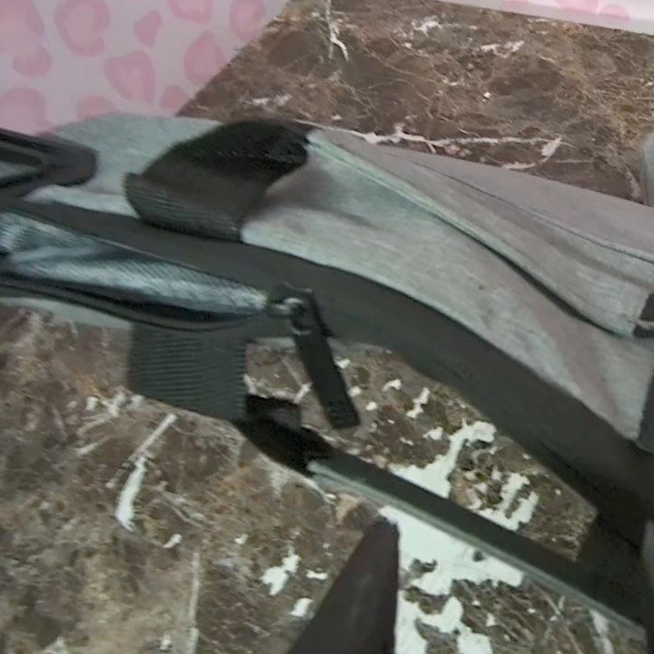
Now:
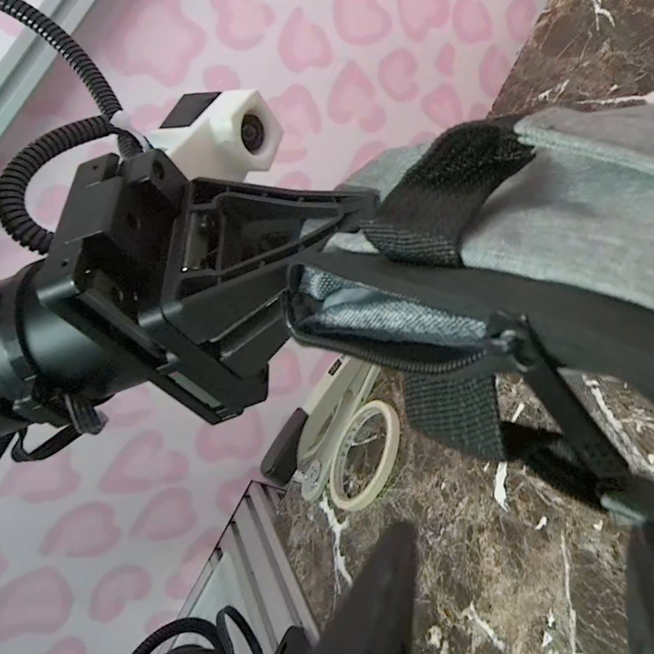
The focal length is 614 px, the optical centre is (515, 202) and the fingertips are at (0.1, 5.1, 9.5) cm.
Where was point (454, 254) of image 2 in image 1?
[234, 230]
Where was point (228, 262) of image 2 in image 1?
out of view
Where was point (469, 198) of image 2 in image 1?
[246, 185]
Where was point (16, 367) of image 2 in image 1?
out of view
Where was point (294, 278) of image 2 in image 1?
out of view
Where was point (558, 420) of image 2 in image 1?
[303, 385]
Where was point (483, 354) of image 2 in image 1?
[254, 318]
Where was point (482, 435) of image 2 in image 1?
[220, 395]
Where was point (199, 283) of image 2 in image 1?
out of view
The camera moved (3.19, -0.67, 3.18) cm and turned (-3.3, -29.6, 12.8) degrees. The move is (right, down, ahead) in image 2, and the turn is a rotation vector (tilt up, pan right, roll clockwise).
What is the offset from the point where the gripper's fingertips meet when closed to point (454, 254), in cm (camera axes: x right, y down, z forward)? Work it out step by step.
In image 1: (234, 230)
Lens distortion: small
With the camera's turn undone = (234, 230) rotated by (3.3, 29.6, -12.8) degrees = (575, 215)
Disparity in x = 575 - 454 = 121 px
Pixels from centre = 575 - 515 = 60 px
Depth = (focal length · move right - pixels from centre · move ahead) / disparity = (614 · 3.19 - 60 · 3.18) / 121 = (1958.66 - 190.8) / 121 = 1767.86 / 121 = 14.6 cm
Right of the camera = (x - centre x) · depth / focal length = (454 - 515) · 14.6 / 614 = -1.5 cm
Down from the camera = (y - centre y) · depth / focal length = (254 - 202) · 14.6 / 614 = 1.2 cm
Offset = (right, down, depth) - fingertips = (-1.5, 1.2, 14.6) - (0.1, 5.1, 9.5) = (-1.6, -3.9, 5.1) cm
Would closing now pinch that exact spot? no
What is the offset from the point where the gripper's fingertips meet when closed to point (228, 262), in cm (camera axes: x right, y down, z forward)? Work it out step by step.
In image 1: out of view, so can't triangulate
Depth ≈ 24.2 cm
Right of the camera ≈ -11.3 cm
Down from the camera ≈ 2.2 cm
Offset = (right, down, depth) - fingertips = (-11.3, 2.2, 24.2) - (0.1, 5.1, 9.5) = (-11.4, -2.9, 14.7) cm
Would closing now pinch that exact spot? no
